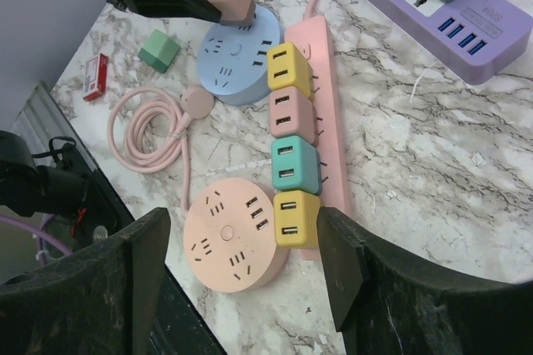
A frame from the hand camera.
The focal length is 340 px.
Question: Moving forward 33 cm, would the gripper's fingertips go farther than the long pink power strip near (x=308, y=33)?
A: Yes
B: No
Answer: A: Yes

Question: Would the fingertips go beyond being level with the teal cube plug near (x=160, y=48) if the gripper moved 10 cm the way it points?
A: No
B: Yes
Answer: A: No

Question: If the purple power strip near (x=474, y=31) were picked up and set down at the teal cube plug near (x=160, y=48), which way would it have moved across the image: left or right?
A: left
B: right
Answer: A: left

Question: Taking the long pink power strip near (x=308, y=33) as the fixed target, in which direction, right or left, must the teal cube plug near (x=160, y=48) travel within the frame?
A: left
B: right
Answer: B: right

